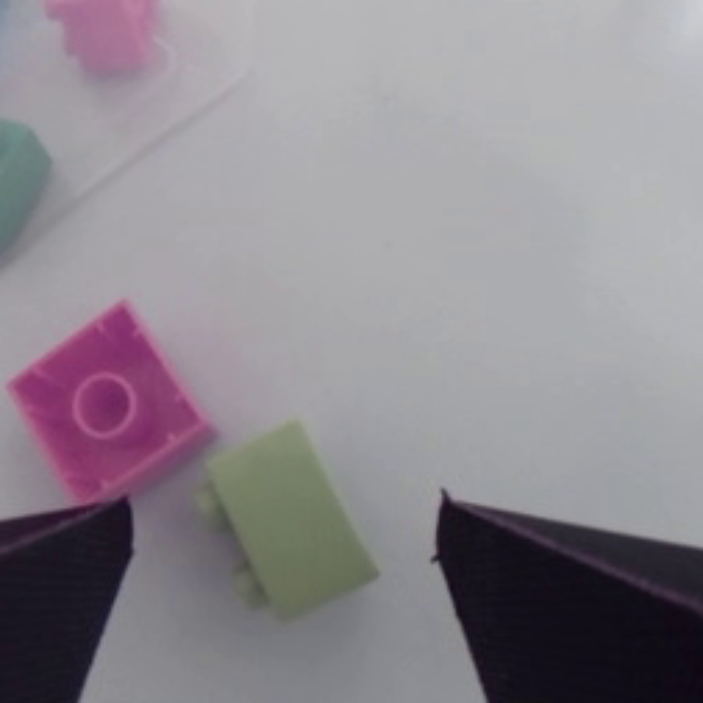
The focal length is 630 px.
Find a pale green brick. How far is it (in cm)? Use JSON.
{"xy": [295, 523], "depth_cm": 10.3}
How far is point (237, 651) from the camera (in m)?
0.127
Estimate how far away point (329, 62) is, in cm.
16.5
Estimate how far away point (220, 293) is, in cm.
14.8
